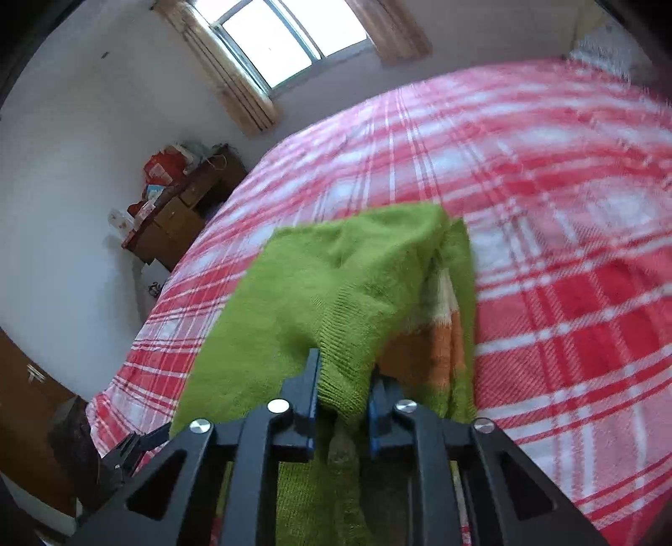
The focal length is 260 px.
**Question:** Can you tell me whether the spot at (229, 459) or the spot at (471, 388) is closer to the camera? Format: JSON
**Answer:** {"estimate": "spot at (229, 459)"}

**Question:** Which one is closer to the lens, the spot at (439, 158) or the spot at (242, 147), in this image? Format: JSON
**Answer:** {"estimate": "spot at (439, 158)"}

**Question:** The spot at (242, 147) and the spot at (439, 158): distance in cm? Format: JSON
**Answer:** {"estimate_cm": 214.7}

